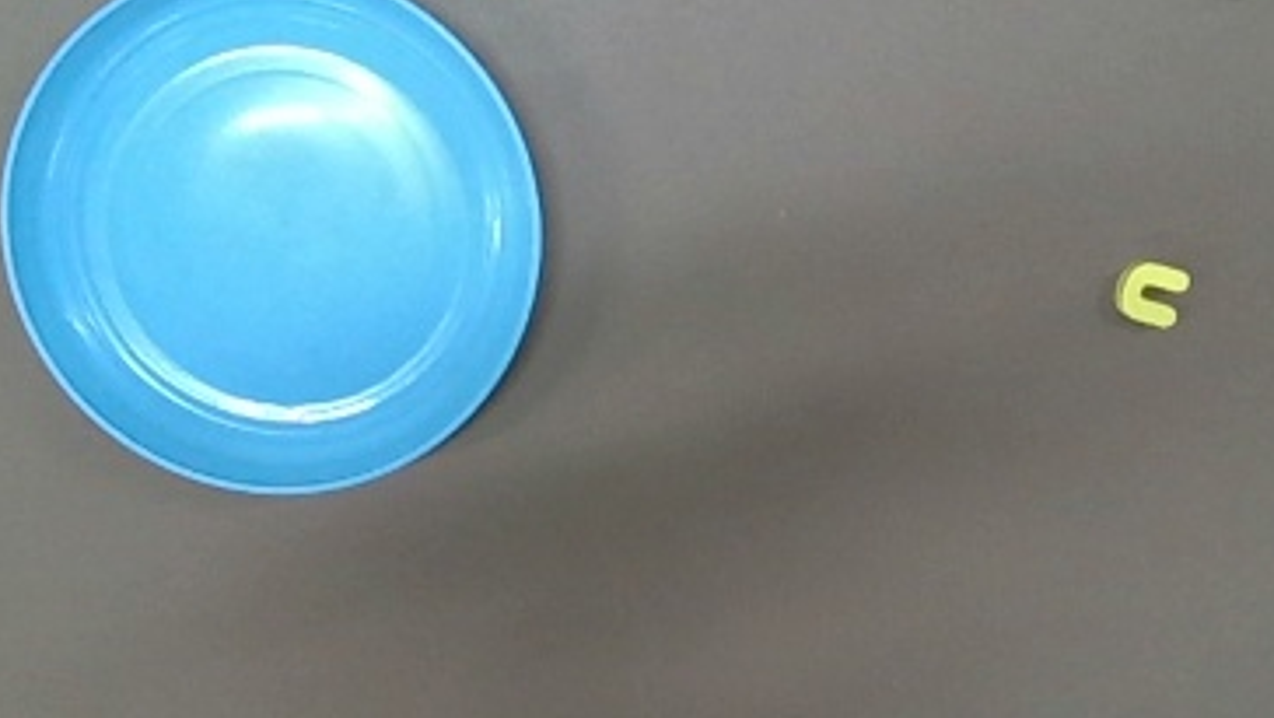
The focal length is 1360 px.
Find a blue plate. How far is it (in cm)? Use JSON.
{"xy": [271, 190], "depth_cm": 51.2}
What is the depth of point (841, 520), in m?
0.55
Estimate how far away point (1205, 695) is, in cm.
56.3
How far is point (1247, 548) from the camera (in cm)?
55.0
